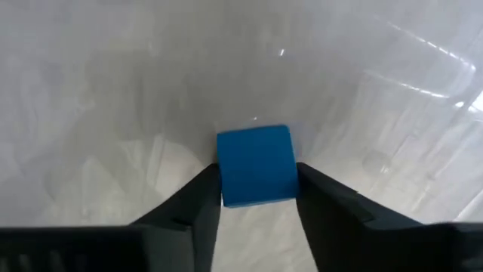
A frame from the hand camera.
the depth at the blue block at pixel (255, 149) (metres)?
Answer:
0.095
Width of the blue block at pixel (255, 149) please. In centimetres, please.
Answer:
2.9
